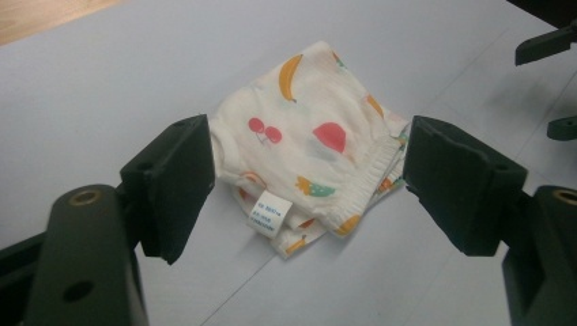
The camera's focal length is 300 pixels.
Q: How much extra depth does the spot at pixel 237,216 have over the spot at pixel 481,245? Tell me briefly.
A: It's 13 cm farther away.
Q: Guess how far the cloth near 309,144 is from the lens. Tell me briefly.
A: That's 24 cm.
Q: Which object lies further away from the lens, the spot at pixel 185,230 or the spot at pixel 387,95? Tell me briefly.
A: The spot at pixel 387,95 is farther.
